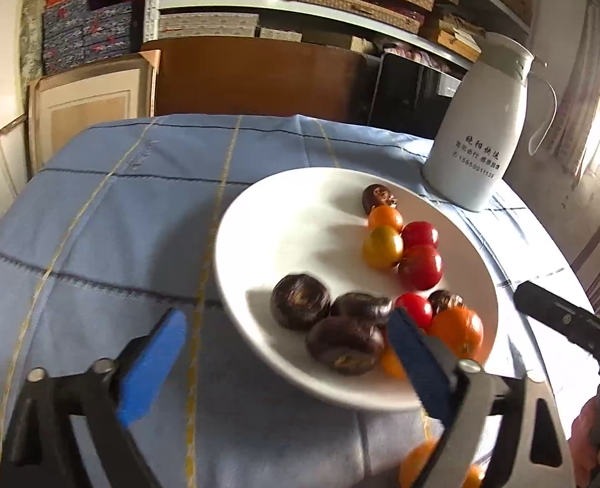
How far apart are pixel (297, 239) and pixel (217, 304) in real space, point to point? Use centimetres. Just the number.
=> 9.4
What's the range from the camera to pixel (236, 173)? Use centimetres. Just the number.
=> 32.2
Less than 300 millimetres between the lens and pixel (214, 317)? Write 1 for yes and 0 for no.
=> 1
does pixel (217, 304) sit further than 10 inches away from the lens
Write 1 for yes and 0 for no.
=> 0
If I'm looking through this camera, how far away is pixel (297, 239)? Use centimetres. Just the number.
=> 24.5
